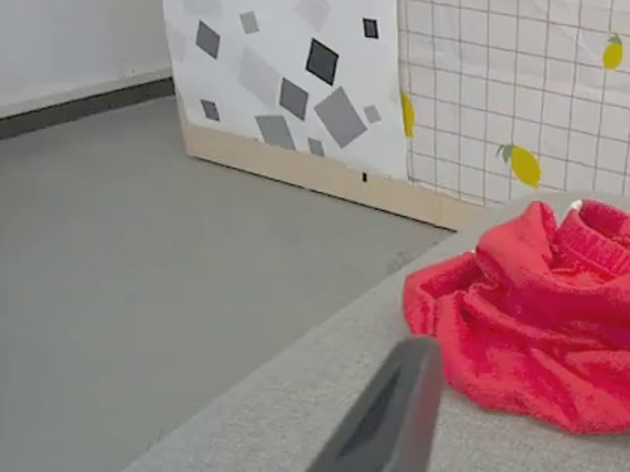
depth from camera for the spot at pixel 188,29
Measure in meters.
1.58
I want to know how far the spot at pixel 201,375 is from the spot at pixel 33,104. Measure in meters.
1.13
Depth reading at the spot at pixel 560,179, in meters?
1.14
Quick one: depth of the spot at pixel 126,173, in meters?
1.73
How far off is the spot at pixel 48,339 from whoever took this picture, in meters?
1.16
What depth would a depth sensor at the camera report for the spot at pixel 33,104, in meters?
1.95
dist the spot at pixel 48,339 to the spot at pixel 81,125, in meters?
0.98
